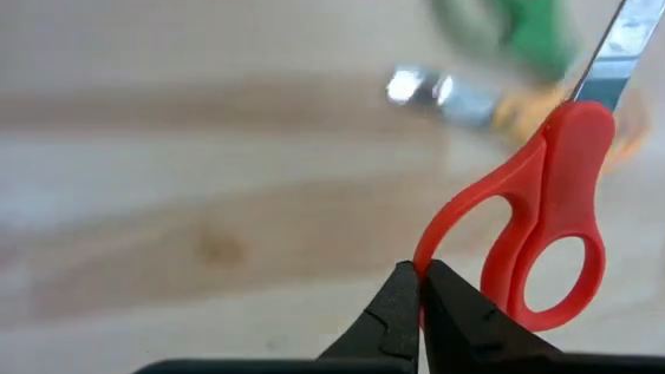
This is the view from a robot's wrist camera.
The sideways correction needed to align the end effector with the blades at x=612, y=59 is 0.101 meters to the right.
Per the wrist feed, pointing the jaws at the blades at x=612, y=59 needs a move up.
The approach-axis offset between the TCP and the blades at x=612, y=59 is 0.099 meters.
